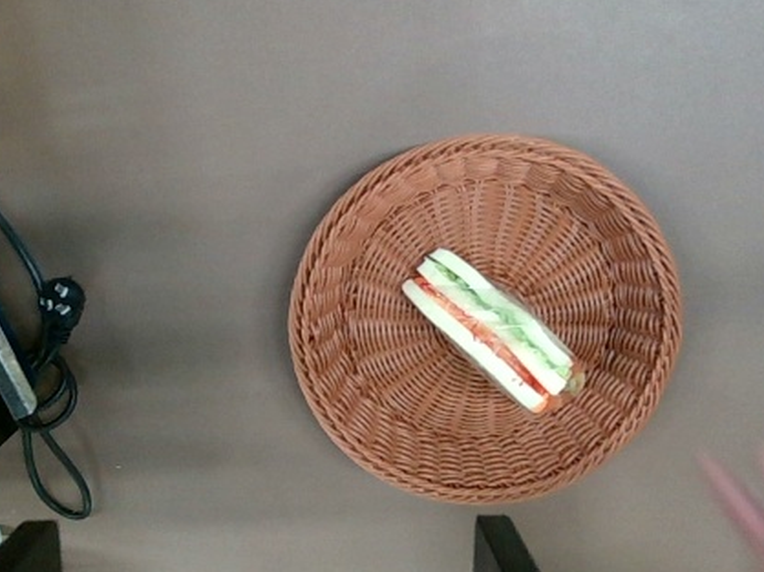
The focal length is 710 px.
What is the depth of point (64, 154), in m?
0.565
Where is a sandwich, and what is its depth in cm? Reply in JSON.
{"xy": [490, 331], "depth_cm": 49.1}
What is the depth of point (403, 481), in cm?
57.5
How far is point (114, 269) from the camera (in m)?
0.591
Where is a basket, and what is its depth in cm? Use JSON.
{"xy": [362, 393], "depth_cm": 59.3}
